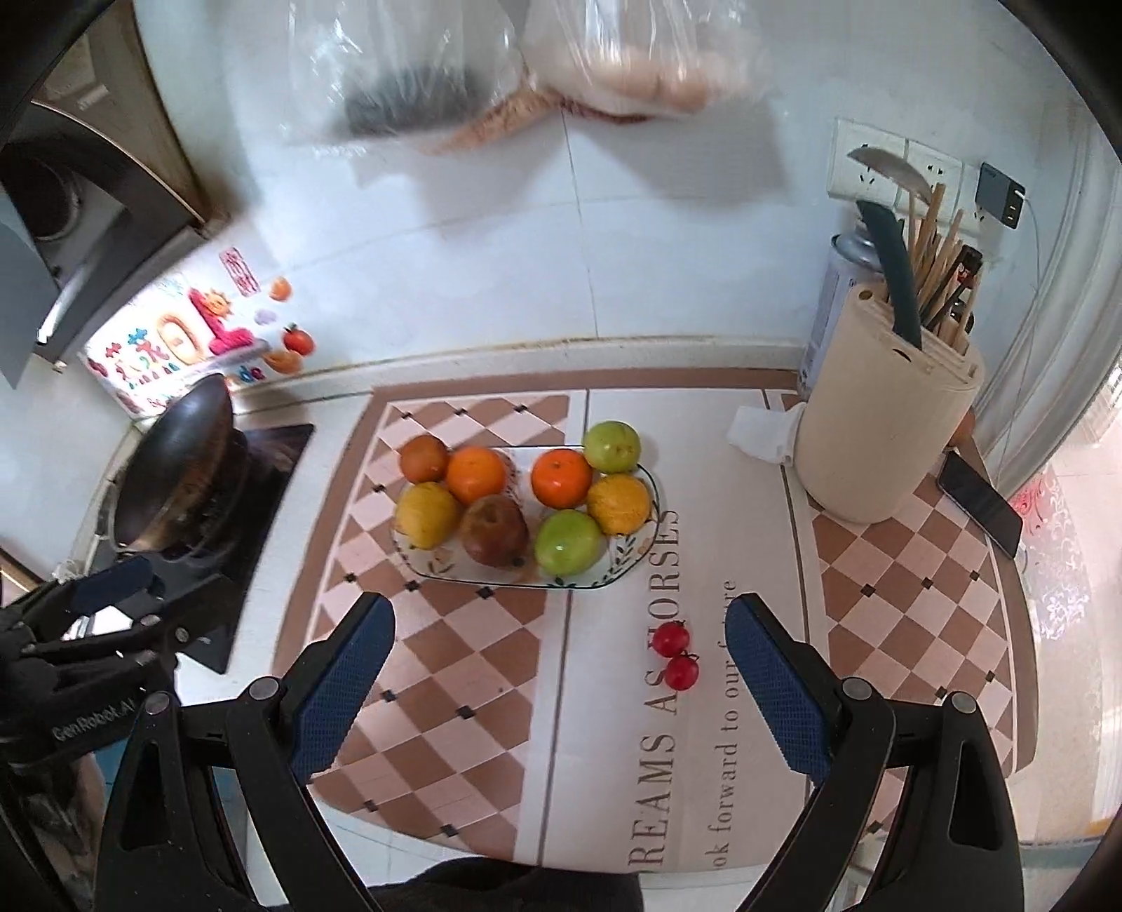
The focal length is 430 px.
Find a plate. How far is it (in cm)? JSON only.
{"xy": [446, 562], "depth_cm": 42.3}
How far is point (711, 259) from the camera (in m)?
0.41
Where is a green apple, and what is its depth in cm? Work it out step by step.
Pixel: (613, 447)
Edge pixels: (583, 447), (640, 447)
Size in pixels = 640 - 583 = 57 px
Physical size ~ 5.3 cm
Distance = focal length * physical size / size in pixels = 430 * 5.3 / 57 = 40.0 cm
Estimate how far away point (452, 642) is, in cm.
38.7
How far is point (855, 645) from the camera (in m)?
0.31
